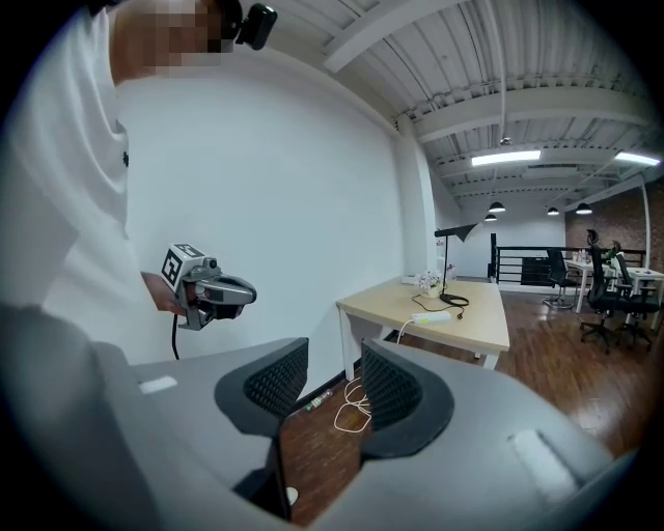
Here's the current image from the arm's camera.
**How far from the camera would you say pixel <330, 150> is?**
About 1.05 m

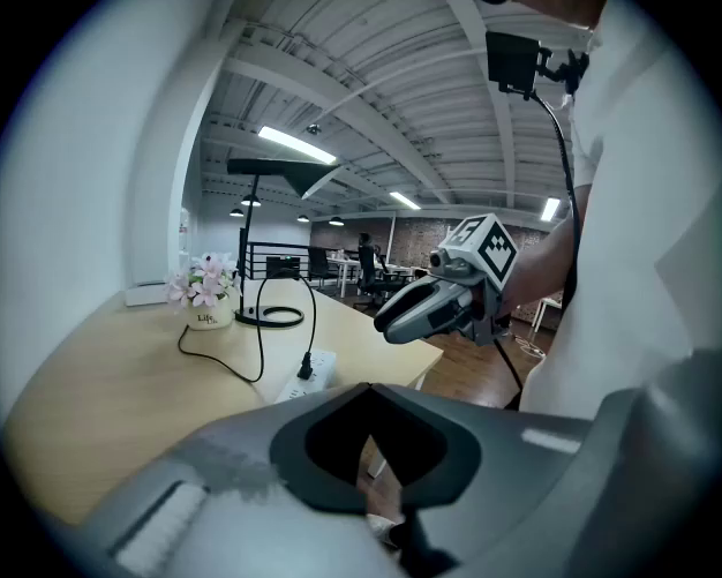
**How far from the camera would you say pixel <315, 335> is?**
About 0.45 m

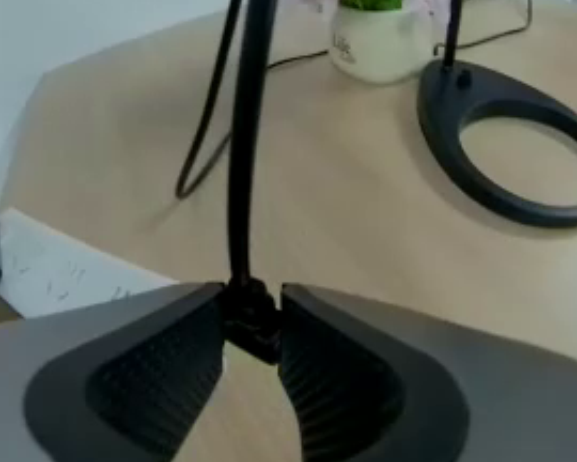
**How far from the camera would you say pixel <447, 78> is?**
About 0.28 m

